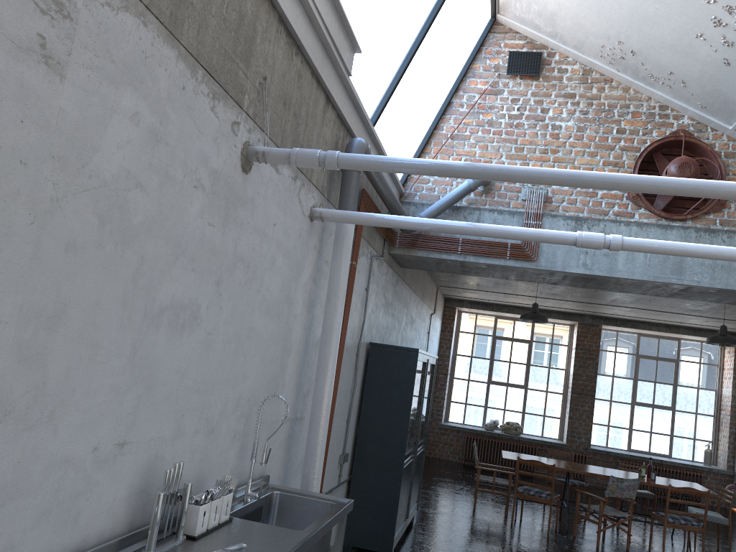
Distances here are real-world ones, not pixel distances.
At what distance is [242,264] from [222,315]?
1.10 feet

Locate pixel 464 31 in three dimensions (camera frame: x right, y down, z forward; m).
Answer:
(1.12, -2.83, 7.39)

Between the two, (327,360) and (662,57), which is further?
(662,57)

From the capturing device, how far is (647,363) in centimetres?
1556

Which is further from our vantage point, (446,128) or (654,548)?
(654,548)

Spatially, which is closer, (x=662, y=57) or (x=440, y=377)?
(x=662, y=57)

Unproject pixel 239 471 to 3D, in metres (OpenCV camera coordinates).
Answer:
(-0.79, 1.20, 3.91)

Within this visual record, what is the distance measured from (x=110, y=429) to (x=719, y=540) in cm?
1038

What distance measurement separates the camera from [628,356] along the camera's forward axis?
616 inches

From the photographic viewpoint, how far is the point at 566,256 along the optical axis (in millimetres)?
7413

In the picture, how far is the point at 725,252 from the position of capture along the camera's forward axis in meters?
4.10

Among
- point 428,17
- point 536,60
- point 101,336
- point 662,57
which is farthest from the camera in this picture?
point 536,60

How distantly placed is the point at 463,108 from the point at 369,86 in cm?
267

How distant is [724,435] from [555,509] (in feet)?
19.4

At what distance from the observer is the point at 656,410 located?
15350 millimetres

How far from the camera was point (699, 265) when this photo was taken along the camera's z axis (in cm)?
712

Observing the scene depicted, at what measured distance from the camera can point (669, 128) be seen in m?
7.51

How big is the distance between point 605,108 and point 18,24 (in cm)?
714

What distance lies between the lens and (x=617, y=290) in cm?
819

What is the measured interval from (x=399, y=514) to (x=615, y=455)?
30.3ft

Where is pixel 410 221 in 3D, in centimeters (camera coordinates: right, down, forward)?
(30, -39, 454)

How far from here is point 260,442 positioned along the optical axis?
13.8ft

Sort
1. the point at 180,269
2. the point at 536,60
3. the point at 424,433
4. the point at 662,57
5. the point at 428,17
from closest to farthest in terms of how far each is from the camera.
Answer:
1. the point at 180,269
2. the point at 428,17
3. the point at 662,57
4. the point at 536,60
5. the point at 424,433
